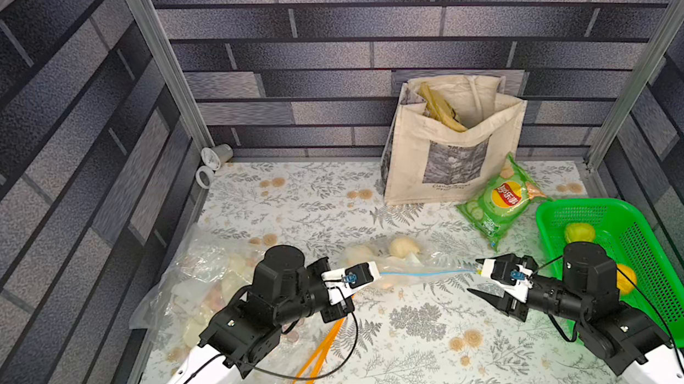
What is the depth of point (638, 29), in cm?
95.8
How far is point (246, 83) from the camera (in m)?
1.065
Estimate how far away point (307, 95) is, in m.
1.098
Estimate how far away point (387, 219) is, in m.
1.095
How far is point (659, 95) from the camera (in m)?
0.981
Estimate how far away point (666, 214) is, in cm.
95.3
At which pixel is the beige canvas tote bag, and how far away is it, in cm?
(444, 139), 91.1 cm
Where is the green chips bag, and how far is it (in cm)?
(491, 212), 101.4 cm
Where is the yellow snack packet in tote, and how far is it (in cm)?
(438, 106), 96.9 cm
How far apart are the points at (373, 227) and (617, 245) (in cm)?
63.4
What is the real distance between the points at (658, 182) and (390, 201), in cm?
67.3
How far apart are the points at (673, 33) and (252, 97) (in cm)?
105.8
